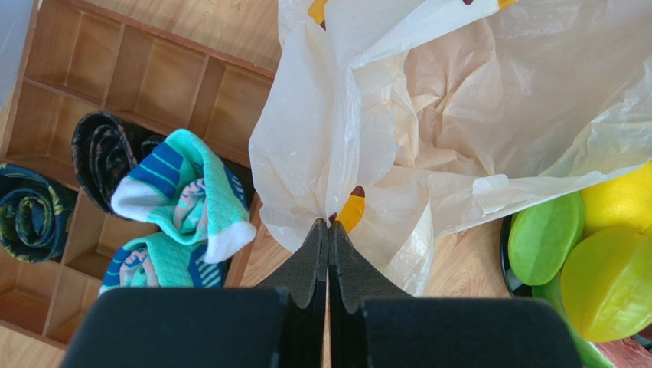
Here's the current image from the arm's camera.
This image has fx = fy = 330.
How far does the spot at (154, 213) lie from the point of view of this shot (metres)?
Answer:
0.265 metres
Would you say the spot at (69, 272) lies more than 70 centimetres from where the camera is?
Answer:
No
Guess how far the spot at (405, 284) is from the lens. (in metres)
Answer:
0.172 metres
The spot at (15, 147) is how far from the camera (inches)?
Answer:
13.0 inches
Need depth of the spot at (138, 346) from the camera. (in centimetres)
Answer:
3.0 centimetres
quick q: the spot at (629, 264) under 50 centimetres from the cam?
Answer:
Yes
